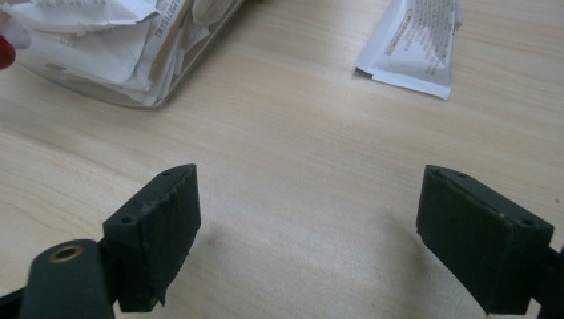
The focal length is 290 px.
> So is pixel (281, 67) further from the camera than 20 centimeters, would you say? Yes or no?
no
> Please report the distance between the lens and the flat white printed sachet at (414, 44). Use centimeters.
15.1 centimeters
> How much distance separates the camera from pixel (173, 87) in centimeters?
13.8 centimeters
> From this vantage point, how far off is pixel (498, 93) in centimeters?
14.8 centimeters
> How far into the scene is pixel (57, 138), counting from the camera in centimeters?
13.1 centimeters
> Estimate how far the flat white printed sachet at (414, 44) lies from pixel (173, 87) in the physical scene. Use centimeters.
12.5 centimeters
> does the camera sit more than 7.4 centimeters from pixel (446, 73)
Yes or no?
yes
> At what distance from the camera does pixel (323, 125) appear in centimeters?
13.6 centimeters
